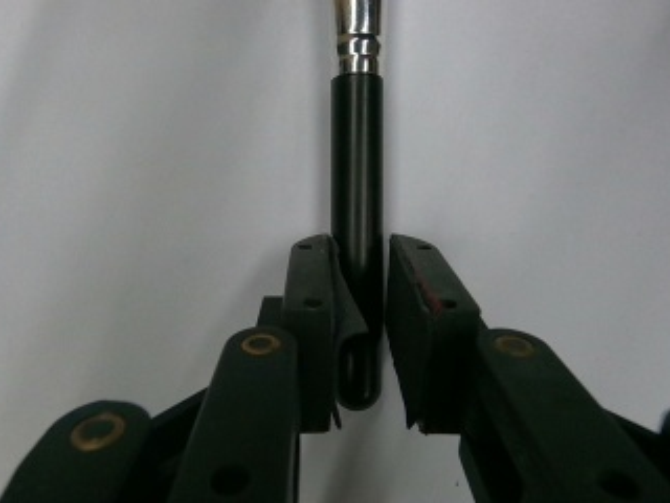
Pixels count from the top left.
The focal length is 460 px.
Input: Tell me the distance from the camera to the surface at (359, 107). In centimeters, please. Round it.
Output: 9 centimeters.
Input: Find the distance between the surface at (668, 143) and the surface at (365, 317). In centimeters, please. Round it.
Output: 9 centimeters.
Input: Determine the distance from the surface at (497, 239) to the surface at (403, 445). In centimeters, please. Round it.
Output: 5 centimeters.
Input: From where this photo was taken, how far away is the surface at (365, 317), in centimeters? Round it.
Output: 9 centimeters.
Input: What's the range from the camera to the surface at (158, 252), in centimeters? Round it.
Output: 11 centimeters.
Input: Calculate the distance from the surface at (158, 252) to the surface at (359, 107). In centimeters, please. Round it.
Output: 6 centimeters.
Input: Need depth of the surface at (668, 143) from the camera. In centimeters, please. Round it.
Output: 12 centimeters.
